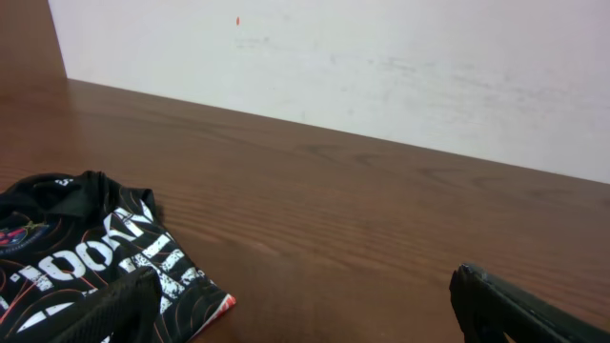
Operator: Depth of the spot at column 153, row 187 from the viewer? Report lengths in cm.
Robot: 37.6
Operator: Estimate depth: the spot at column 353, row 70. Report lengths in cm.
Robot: 54.5
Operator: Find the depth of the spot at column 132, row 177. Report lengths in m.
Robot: 0.383
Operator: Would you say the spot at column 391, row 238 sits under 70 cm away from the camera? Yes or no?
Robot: yes
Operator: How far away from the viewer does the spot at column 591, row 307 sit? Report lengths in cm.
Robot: 32.8
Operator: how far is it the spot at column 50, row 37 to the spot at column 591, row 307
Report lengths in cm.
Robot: 91.8
